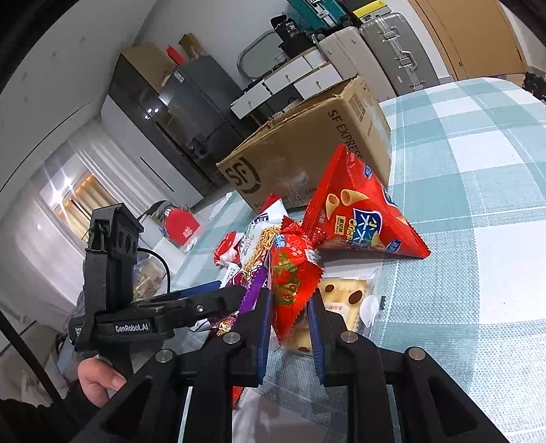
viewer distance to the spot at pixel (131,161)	333.5 cm.
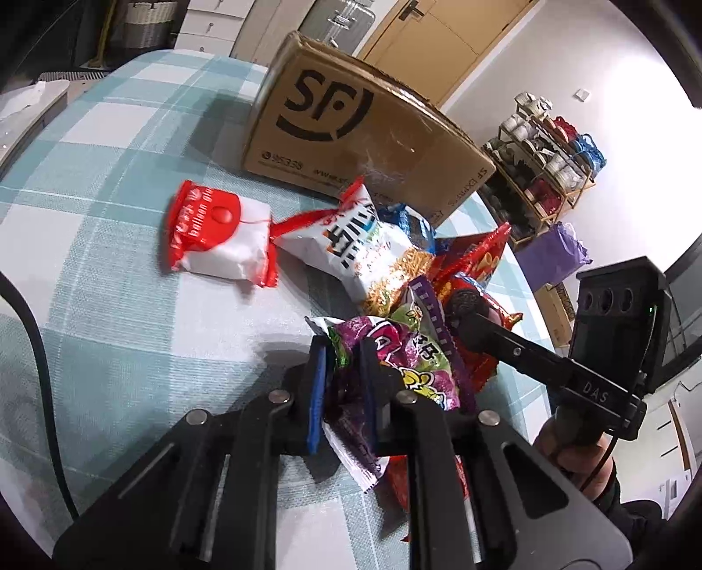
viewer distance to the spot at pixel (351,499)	12.2 cm.
